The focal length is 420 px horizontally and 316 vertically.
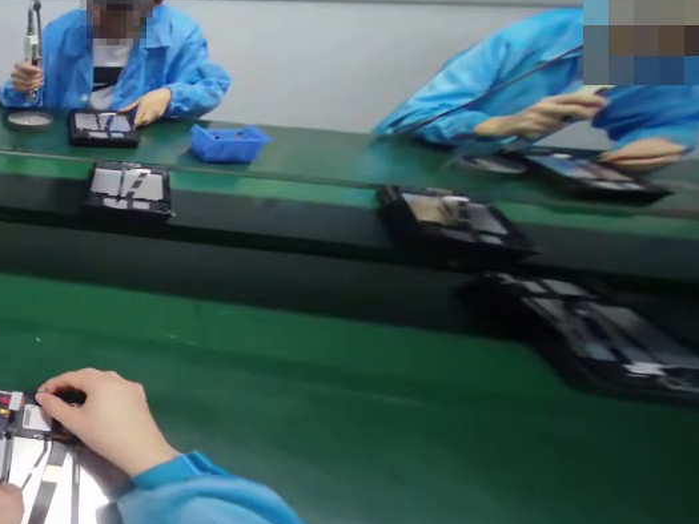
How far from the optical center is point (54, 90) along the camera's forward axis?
1.137m

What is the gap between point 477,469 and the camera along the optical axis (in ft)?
1.961

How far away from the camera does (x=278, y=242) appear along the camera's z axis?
0.867 metres

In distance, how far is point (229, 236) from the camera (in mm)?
847

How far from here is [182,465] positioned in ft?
1.093

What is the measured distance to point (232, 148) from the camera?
1.077 metres

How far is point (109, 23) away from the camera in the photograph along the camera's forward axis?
3.313 ft

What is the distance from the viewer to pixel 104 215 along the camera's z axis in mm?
741

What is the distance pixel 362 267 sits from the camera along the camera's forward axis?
2.870 feet
